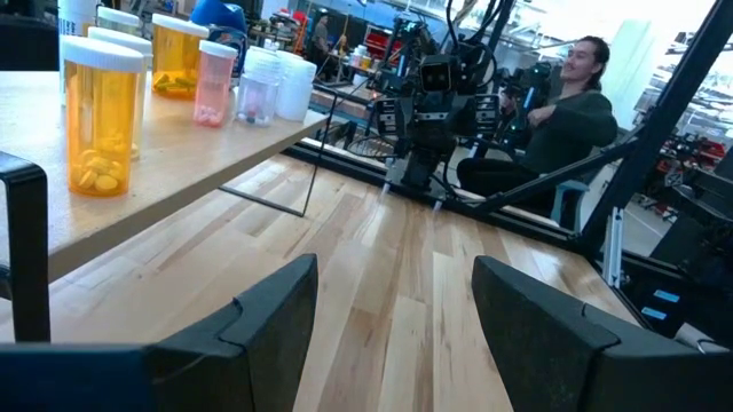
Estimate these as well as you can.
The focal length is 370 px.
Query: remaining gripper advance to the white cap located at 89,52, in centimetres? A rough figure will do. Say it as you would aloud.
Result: Five centimetres.
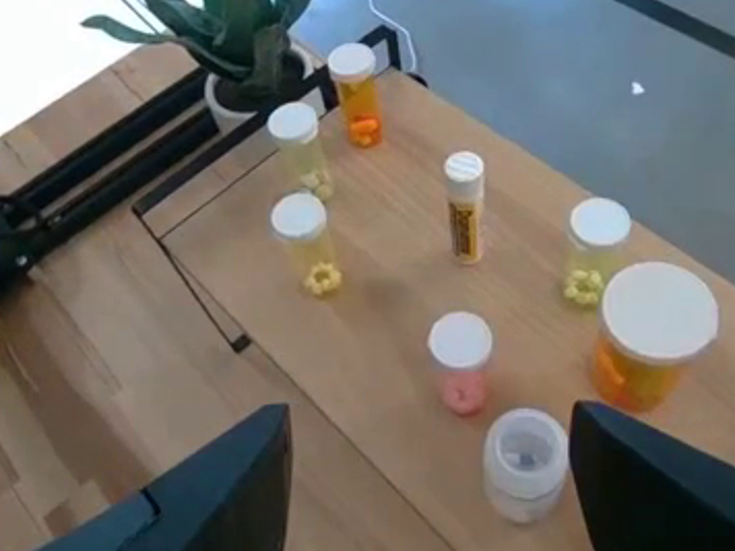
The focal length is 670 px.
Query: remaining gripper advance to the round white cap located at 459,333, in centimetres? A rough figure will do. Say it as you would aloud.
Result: Seventeen centimetres.
